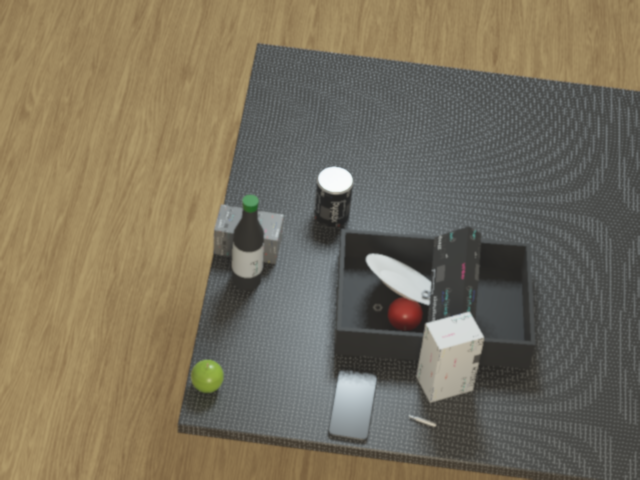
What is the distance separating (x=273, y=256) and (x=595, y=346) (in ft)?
2.176

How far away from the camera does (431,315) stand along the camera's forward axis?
131.15 inches

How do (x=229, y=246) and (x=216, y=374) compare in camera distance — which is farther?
(x=229, y=246)

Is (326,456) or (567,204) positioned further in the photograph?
(326,456)

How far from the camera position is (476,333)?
320.3 cm

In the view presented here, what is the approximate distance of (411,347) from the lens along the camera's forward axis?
3.330 metres

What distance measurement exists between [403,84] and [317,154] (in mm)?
301

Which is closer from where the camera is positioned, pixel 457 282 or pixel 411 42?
pixel 457 282

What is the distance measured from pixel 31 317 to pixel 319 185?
129.2 cm

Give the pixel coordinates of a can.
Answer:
(333, 197)

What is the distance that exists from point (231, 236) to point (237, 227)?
0.115m

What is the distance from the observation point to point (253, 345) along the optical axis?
3.358m

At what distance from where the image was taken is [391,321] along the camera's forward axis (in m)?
3.376

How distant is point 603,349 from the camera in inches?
134.16

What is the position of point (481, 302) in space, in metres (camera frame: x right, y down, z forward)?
(0.323, 0.125, 3.464)

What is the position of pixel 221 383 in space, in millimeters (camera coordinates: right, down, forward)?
(-185, 270, 3259)

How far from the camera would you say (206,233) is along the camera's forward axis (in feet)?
15.568

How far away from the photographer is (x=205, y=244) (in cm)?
471.8
